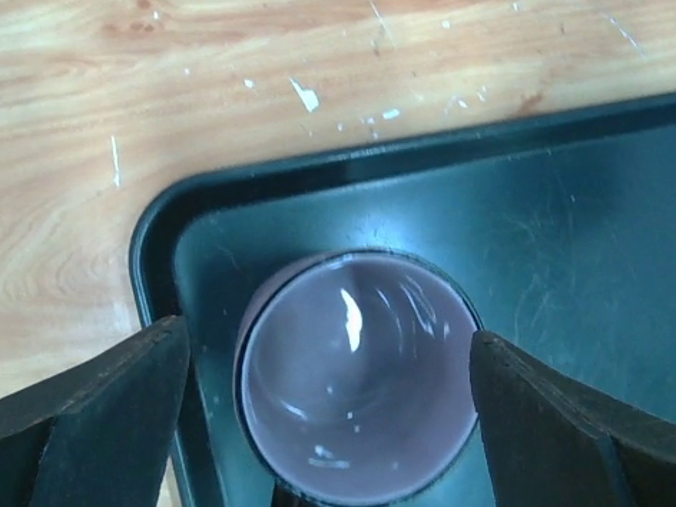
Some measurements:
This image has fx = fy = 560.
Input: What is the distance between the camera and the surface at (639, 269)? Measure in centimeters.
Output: The surface at (639, 269) sits about 30.4 centimeters away.
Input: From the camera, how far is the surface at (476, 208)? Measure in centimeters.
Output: That's 28.5 centimeters.
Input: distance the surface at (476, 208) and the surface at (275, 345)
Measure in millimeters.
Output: roughly 122 millimeters
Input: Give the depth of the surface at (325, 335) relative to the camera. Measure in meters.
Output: It's roughly 0.256 meters from the lens.
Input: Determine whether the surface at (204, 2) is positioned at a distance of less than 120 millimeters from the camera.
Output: no
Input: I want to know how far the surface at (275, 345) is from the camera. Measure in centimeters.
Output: The camera is 25.0 centimeters from the surface at (275, 345).
